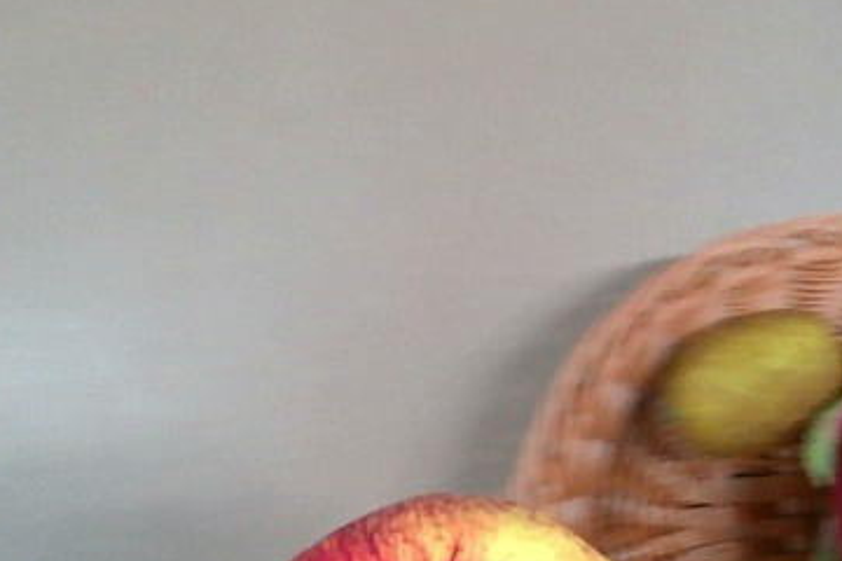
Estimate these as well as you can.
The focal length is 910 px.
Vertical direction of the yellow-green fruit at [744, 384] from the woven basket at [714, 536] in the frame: up
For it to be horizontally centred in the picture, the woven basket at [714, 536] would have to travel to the left.
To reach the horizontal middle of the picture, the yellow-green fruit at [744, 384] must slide left.
